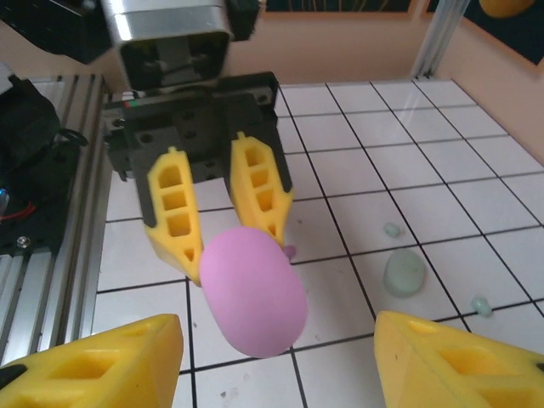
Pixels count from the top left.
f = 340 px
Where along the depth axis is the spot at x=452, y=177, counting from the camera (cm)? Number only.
53.5
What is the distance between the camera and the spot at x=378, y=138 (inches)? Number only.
23.1
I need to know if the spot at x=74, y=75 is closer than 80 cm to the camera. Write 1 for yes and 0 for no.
1
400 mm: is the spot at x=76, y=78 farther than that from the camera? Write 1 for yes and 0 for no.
1
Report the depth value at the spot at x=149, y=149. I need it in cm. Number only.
16.0
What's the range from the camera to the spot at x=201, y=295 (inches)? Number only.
14.8
